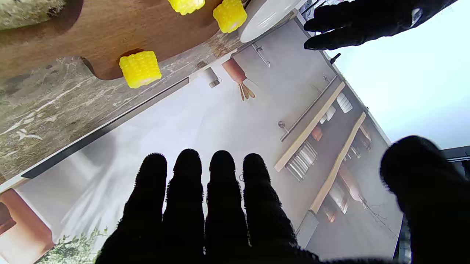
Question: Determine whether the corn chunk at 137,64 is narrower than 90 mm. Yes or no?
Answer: Yes

